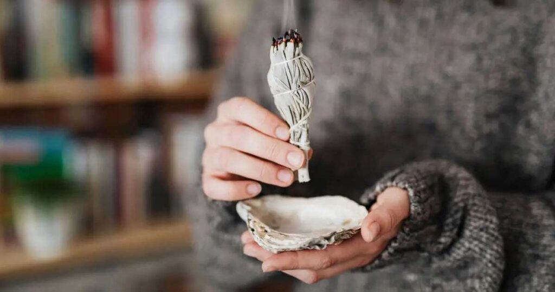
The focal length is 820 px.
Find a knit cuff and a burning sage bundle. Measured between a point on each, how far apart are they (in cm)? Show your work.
Knit cuff: pixel (418, 211), depth: about 61.4 cm
Burning sage bundle: pixel (293, 89), depth: about 60.9 cm
Gap across the image: about 13.1 cm
Depth gap = 61.4 - 60.9 = 0.5 cm
Total distance = sqrt(gap across the image^2 + depth gap^2) = sqrt(13.1^2 + 0.5^2) = 13.1 cm
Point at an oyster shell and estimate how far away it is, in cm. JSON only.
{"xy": [301, 221], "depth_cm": 65.2}
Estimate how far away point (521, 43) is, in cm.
71.7
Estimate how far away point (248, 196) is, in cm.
66.4
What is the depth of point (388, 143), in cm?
79.7
